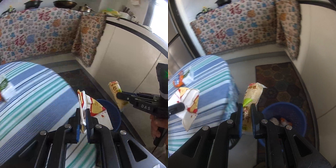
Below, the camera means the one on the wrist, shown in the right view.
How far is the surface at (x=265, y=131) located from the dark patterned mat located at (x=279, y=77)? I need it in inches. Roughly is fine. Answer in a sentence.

It comes to 31 inches.

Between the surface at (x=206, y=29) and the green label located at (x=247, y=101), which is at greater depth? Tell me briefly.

The surface at (x=206, y=29), by depth.

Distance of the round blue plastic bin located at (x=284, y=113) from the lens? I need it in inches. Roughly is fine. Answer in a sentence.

It's roughly 18 inches from the lens.

